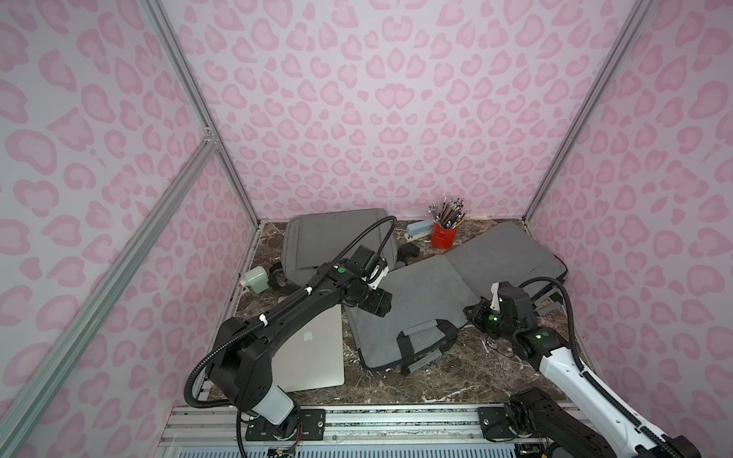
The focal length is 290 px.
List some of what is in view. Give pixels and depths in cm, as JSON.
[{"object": "bundle of coloured pencils", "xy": [451, 213], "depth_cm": 104.5}, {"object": "pale green tape dispenser", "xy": [256, 278], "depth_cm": 96.1}, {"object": "red pencil cup", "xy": [442, 238], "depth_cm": 108.4}]
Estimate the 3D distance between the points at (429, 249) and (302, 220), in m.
0.525
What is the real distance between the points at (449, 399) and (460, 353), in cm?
13.7
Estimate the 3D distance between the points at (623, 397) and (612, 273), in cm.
34.6
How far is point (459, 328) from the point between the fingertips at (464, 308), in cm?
6.2
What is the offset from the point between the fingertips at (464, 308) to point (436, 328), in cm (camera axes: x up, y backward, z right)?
-6.1, -0.6, -8.0
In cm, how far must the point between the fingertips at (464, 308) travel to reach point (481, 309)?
10.6
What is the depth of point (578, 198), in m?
0.975
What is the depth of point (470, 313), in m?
0.741
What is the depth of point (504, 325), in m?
0.670
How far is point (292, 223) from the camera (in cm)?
114.9
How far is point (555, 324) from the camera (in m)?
0.929
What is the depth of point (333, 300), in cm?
56.7
